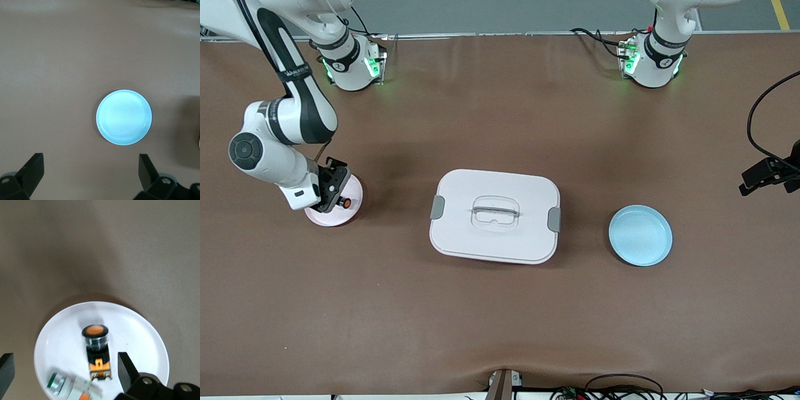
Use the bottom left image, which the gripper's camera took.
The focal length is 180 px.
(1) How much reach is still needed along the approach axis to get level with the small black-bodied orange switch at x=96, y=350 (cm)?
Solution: Approx. 5.5 cm
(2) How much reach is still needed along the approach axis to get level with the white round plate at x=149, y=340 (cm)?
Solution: Approx. 6.9 cm
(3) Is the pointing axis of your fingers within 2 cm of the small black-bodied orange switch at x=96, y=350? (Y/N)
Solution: N
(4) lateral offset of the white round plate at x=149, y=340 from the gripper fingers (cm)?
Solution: Right 10.8 cm
